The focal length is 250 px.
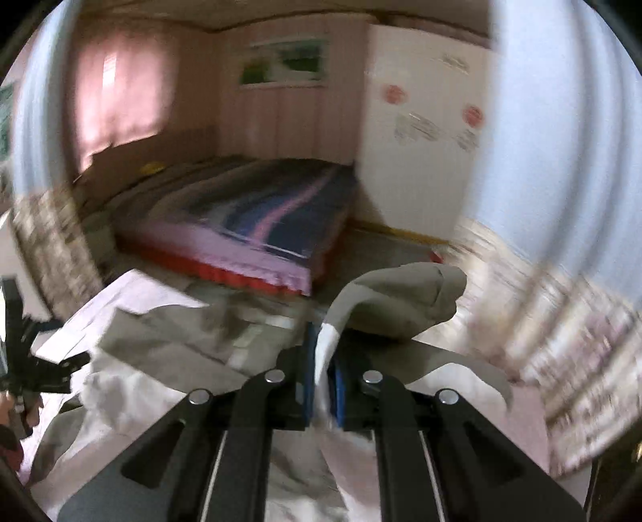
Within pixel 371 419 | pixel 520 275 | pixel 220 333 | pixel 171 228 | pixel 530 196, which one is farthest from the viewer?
pixel 171 228

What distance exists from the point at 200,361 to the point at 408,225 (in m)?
2.36

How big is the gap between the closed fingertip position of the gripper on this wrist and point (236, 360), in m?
0.27

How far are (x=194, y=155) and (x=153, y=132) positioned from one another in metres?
0.73

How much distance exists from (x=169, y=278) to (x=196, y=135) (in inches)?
86.55

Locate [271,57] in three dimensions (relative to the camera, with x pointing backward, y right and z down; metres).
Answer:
(-2.251, -0.634, -2.587)

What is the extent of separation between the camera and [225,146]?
3085 millimetres

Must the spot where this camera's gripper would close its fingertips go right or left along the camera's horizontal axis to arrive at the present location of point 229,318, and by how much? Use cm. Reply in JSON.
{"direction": "left", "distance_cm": 15.2}

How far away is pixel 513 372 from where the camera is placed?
0.32 metres

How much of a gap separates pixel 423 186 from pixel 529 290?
214.4cm

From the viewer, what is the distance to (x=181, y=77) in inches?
80.86

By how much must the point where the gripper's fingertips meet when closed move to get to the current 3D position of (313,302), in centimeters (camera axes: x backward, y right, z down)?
(-140.6, -5.8, 20.3)

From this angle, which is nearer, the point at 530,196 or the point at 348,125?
the point at 530,196

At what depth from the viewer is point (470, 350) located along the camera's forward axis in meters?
0.35

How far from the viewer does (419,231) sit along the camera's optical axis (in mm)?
2351

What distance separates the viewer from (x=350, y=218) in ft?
8.24

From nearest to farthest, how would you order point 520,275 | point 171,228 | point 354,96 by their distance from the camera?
point 520,275 → point 171,228 → point 354,96

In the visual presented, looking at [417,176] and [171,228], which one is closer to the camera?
[171,228]

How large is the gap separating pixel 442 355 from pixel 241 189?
1801mm

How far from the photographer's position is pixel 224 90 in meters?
2.62

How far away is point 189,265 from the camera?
59.75 inches

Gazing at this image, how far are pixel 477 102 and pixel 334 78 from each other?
62.68 inches

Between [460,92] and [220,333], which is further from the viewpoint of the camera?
[460,92]

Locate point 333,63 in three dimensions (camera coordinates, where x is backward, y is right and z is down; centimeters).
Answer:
(-215.3, 12.5, -230.0)

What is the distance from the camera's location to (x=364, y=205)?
241.5cm

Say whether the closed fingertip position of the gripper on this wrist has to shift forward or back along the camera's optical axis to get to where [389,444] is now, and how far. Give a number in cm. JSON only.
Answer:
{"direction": "back", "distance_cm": 8.0}

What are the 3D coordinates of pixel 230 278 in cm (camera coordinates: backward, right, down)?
(-144.1, -56.4, 8.7)
